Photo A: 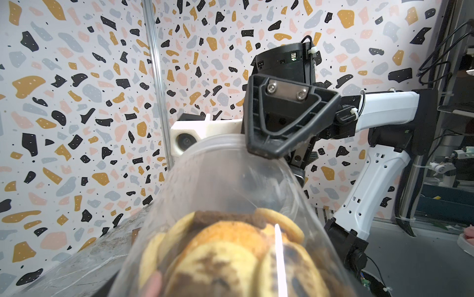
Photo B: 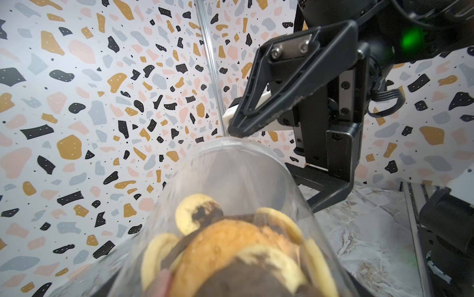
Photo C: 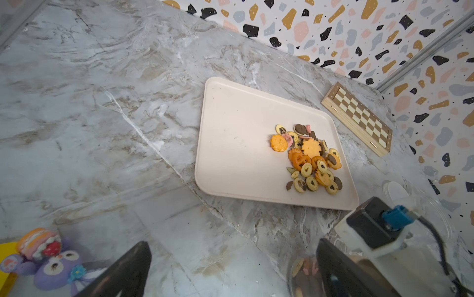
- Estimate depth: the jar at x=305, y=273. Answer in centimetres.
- It's roughly 25 cm from the lens.
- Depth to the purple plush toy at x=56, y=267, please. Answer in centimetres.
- Close to 17 cm.
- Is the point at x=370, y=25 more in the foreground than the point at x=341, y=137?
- No
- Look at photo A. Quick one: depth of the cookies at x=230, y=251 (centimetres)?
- It's about 6 cm away.
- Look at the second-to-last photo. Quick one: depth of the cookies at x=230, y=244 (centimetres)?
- The cookies at x=230, y=244 sits about 6 cm away.
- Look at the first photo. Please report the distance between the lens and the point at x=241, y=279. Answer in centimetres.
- Around 5 cm.
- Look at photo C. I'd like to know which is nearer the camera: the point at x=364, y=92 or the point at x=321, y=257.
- The point at x=321, y=257 is nearer.
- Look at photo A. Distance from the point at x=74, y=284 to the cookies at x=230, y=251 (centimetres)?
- It comes to 63 cm.
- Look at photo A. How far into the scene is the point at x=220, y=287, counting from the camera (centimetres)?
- Its depth is about 5 cm.
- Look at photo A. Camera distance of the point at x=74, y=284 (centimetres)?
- It's roughly 43 cm from the lens.
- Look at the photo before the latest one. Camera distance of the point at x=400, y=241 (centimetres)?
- Its depth is about 38 cm.
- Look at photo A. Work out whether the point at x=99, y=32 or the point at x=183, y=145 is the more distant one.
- The point at x=99, y=32 is further away.
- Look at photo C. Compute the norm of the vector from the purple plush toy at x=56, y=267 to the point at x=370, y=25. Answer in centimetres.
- Roughly 93 cm in a straight line.
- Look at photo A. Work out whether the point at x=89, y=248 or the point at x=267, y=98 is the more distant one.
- The point at x=89, y=248.
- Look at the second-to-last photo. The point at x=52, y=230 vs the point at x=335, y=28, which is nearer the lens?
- It's the point at x=335, y=28.
